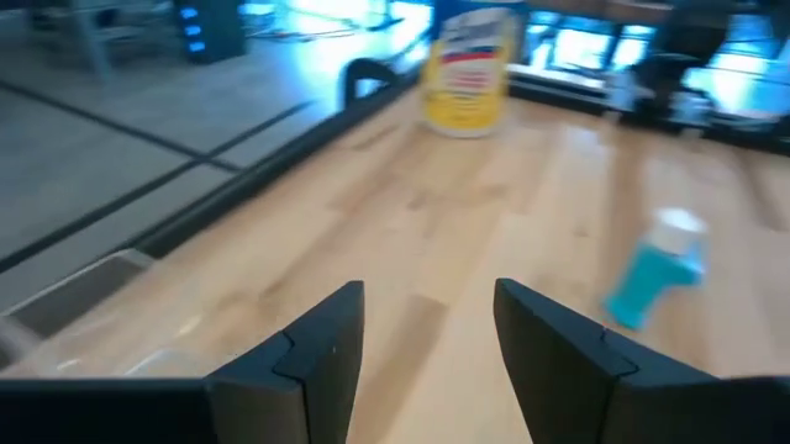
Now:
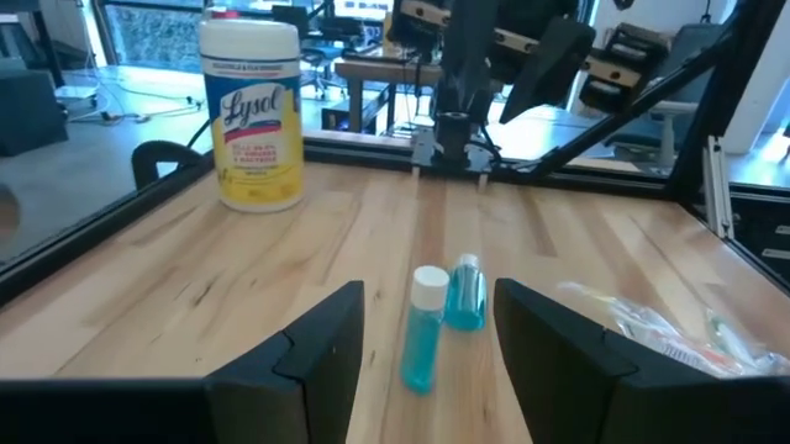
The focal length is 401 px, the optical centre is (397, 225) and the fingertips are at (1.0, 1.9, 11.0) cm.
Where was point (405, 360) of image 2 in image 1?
[619, 297]
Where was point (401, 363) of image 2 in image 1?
[614, 299]
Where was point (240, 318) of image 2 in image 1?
[453, 230]
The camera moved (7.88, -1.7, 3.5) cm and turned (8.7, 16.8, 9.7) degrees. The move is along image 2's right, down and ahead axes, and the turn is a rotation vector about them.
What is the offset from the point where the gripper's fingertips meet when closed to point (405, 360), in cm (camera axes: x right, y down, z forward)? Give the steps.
In image 1: (619, 297)
Lens distortion: small
Without the rotation = (619, 297) rotated by (-8.7, -16.8, -9.7) degrees = (501, 324)
Parallax in x = 501 − 405 = 96 px
Pixels from centre = 501 − 397 = 104 px
Depth = (focal length × move right − pixels from centre × move ahead) ÷ parallax = (401 × 7.88 − 104 × 3.5) ÷ 96 = (3159.88 − 364) ÷ 96 = 2795.88 ÷ 96 = 29.1 cm
Right of the camera = (x − centre x) × depth ÷ focal length = (405 − 397) × 29.1 ÷ 401 = 0.6 cm
Down from the camera = (y − centre y) × depth ÷ focal length = (360 − 225) × 29.1 ÷ 401 = 9.8 cm
From the fingertips = (right, down, depth) − fingertips = (0.6, 9.8, 29.1) − (1.0, 1.9, 11.0) = (-0.4, 7.9, 18.1) cm
Between the fingers? no
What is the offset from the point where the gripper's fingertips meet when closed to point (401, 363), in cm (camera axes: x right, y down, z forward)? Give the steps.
In image 1: (614, 299)
Lens distortion: small
Without the rotation = (614, 299) rotated by (-8.7, -16.8, -9.7) degrees = (497, 327)
Parallax in x = 497 − 401 = 96 px
Pixels from centre = 497 − 397 = 100 px
Depth = (focal length × move right − pixels from centre × move ahead) ÷ parallax = (401 × 7.88 − 100 × 3.5) ÷ 96 = (3159.88 − 350) ÷ 96 = 2809.88 ÷ 96 = 29.3 cm
Right of the camera = (x − centre x) × depth ÷ focal length = (401 − 397) × 29.3 ÷ 401 = 0.3 cm
Down from the camera = (y − centre y) × depth ÷ focal length = (363 − 225) × 29.3 ÷ 401 = 10.1 cm
From the fingertips = (right, down, depth) − fingertips = (0.3, 10.1, 29.3) − (1.0, 1.9, 11.0) = (-0.7, 8.2, 18.3) cm
Between the fingers? no
